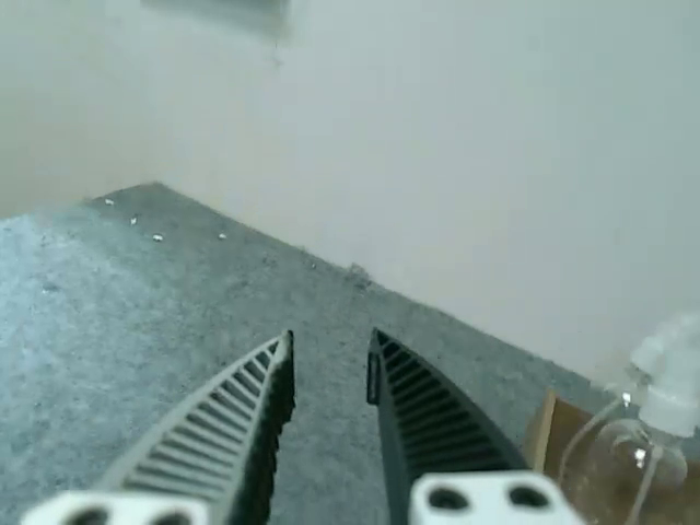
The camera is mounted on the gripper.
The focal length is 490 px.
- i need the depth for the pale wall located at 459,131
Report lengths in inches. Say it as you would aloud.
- twenty inches
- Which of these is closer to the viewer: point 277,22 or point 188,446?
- point 188,446
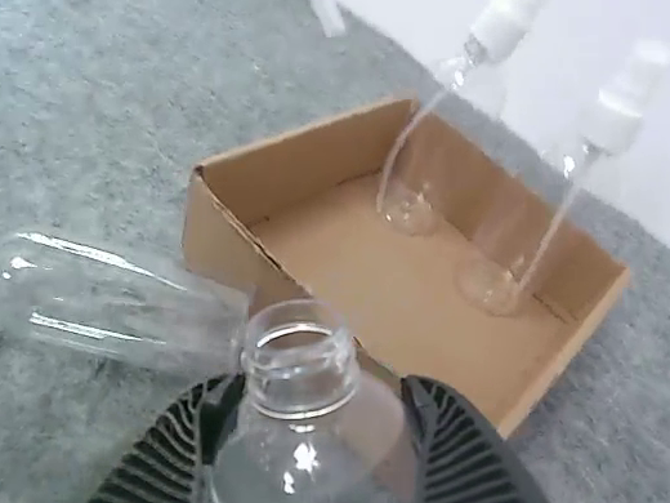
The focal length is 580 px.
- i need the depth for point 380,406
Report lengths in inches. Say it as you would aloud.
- five inches
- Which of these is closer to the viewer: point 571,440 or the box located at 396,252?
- point 571,440
